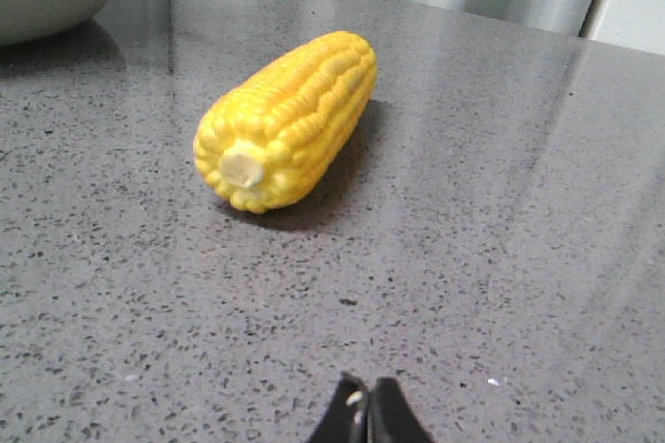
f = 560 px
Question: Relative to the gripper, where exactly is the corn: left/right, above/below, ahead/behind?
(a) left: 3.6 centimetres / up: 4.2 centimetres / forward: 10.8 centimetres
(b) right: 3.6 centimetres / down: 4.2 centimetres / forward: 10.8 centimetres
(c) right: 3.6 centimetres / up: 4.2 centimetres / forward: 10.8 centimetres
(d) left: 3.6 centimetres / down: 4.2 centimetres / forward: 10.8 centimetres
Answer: a

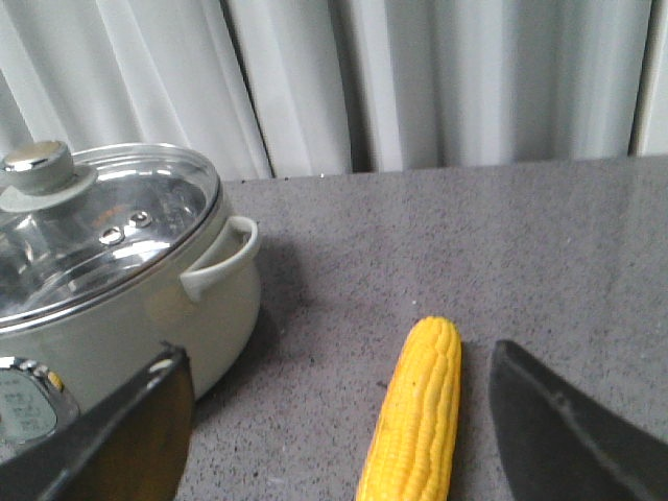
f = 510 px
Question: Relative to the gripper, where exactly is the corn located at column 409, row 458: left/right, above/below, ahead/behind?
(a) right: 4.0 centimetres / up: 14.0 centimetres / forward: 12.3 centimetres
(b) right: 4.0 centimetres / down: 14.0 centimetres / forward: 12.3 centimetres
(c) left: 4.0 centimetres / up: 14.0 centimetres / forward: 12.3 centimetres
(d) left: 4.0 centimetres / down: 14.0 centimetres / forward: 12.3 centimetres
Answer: b

